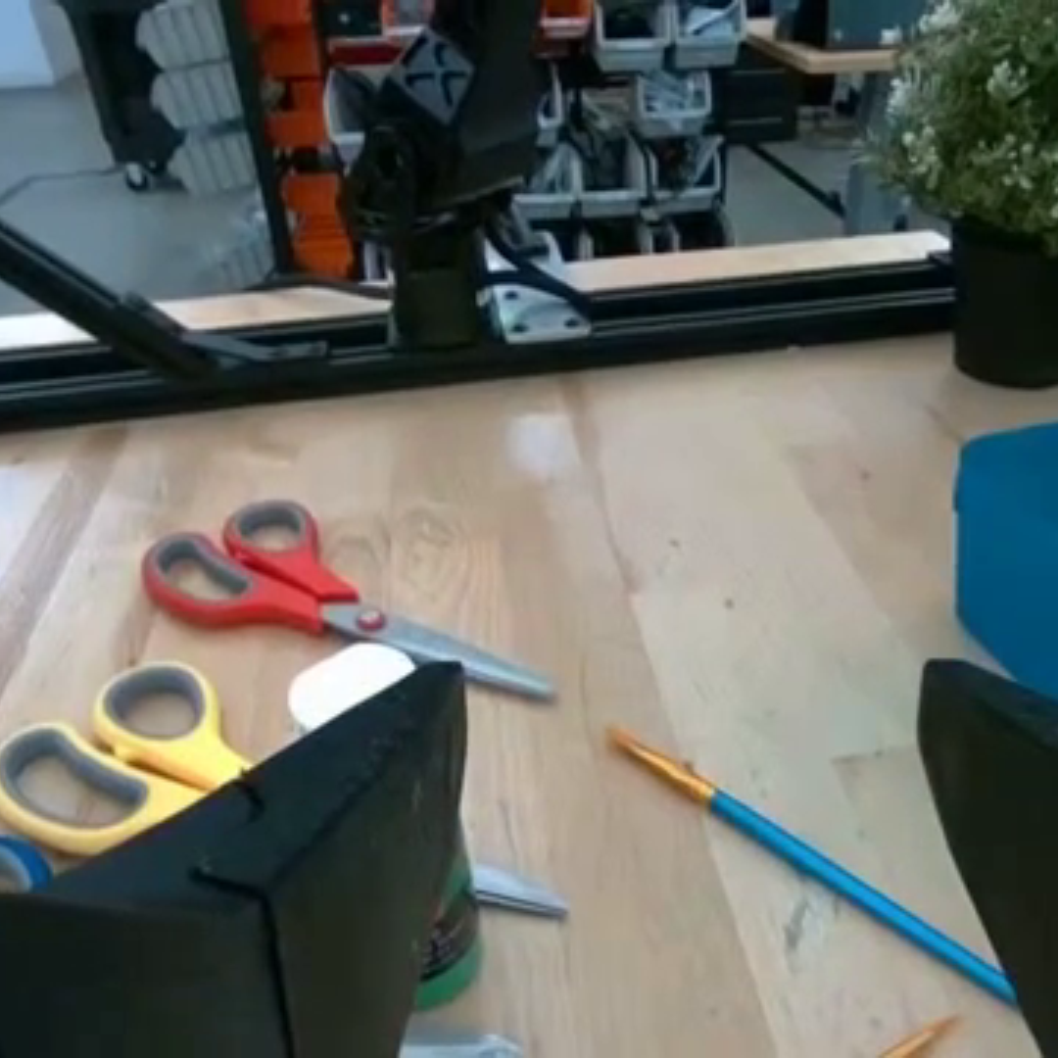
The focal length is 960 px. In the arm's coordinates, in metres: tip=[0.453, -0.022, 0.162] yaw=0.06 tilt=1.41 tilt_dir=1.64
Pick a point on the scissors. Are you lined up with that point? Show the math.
Scissors: pixel (257, 577)
Spot straight below the gripper: below the picture
Offset right in the picture ≈ -0.156 m
Offset up in the picture ≈ 0.239 m
Picture right, in the arm's axes = (cos(yaw), sin(yaw)) = (cos(0.06), sin(0.06)) = (0.998, 0.060)
Picture up, in the arm's axes = (-sin(yaw), cos(yaw)) = (-0.060, 0.998)
Move = offset right · picture right + offset up · picture up = -0.156 · (0.998, 0.060) + 0.239 · (-0.060, 0.998) = (-0.170, 0.229) m
New position = tip + move = (0.453, -0.022) + (-0.170, 0.229) = (0.283, 0.207) m
Distance to move = √((-0.170)² + 0.229²) = 0.285 m
Lined up (within 0.02 m)? 0.285 ≥ 0.02, so no
